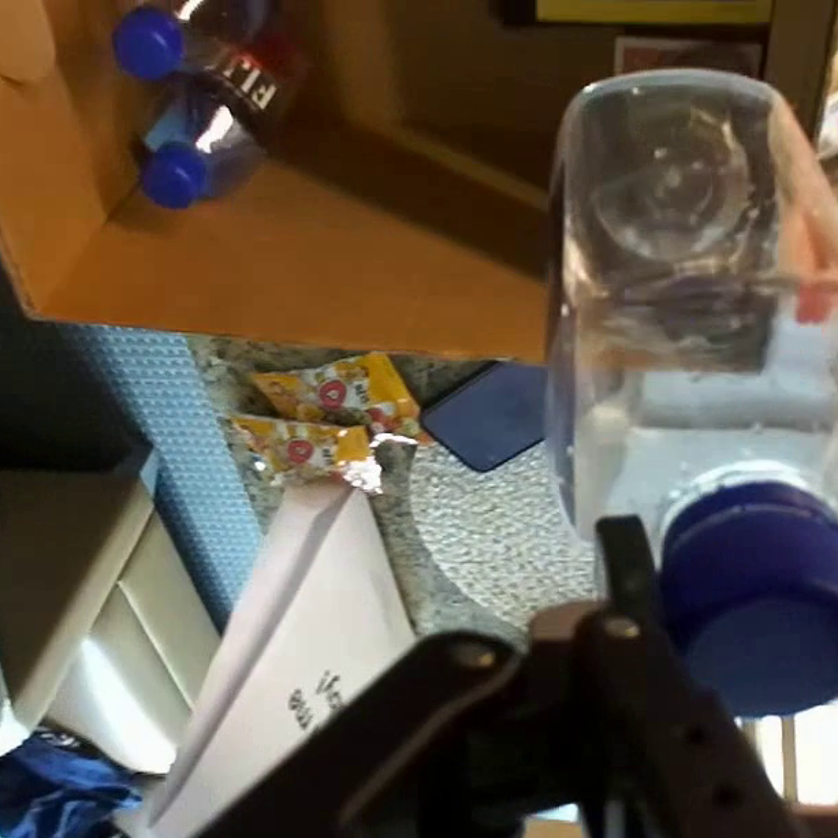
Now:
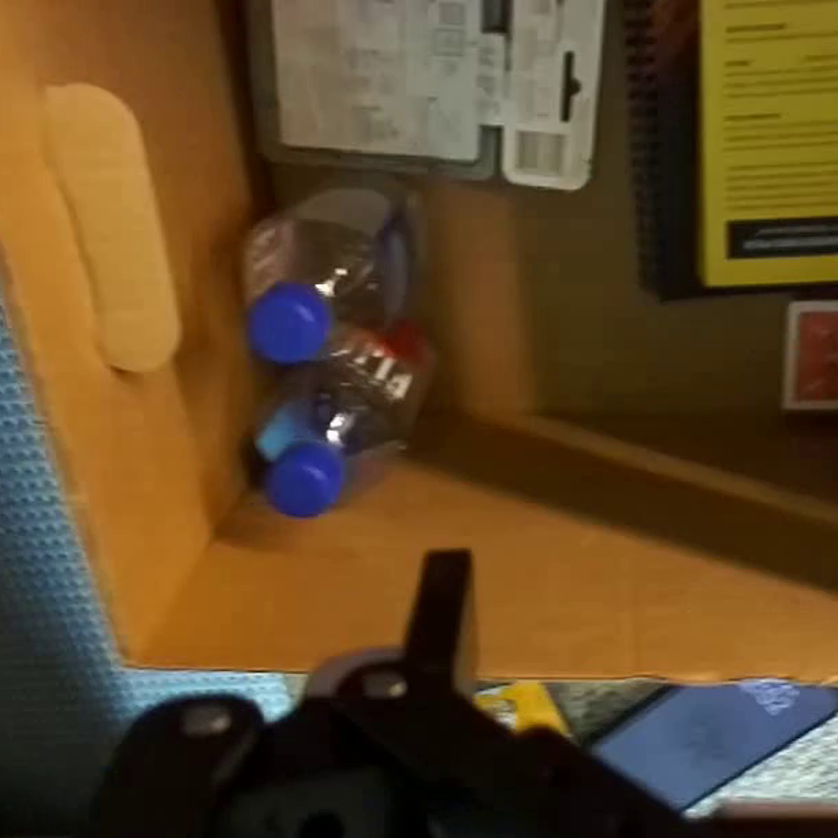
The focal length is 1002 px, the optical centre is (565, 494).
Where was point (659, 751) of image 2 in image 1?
[482, 417]
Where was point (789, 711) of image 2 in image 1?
hidden
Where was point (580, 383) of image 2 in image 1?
[439, 98]
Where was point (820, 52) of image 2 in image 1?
out of view
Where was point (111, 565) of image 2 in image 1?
[16, 238]
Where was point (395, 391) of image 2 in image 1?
[259, 102]
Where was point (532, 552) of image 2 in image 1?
[364, 249]
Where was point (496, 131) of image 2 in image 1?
out of view
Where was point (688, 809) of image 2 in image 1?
[511, 462]
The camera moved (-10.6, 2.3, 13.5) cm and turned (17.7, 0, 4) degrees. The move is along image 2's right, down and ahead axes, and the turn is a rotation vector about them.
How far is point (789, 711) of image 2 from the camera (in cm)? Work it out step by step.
In image 1: hidden, so can't triangulate
Depth by eye ≈ 54.7 cm
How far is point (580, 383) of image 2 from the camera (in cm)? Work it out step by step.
In image 1: (439, 98)
Lens distortion: small
With the camera's turn undone = (439, 98) rotated by (-17.7, 0, -4) degrees = (432, 435)
Disparity in x = 432 - 580 = -148 px
Pixels from centre = 432 - 565 = -133 px
Depth = (focal length · move right - pixels from centre · move ahead) / disparity = (1002 · (-10.6) - (-133) · 13.5) / (-148) = (-10621.2 - (-1795.5)) / (-148) = -8825.7 / (-148) = 59.6 cm
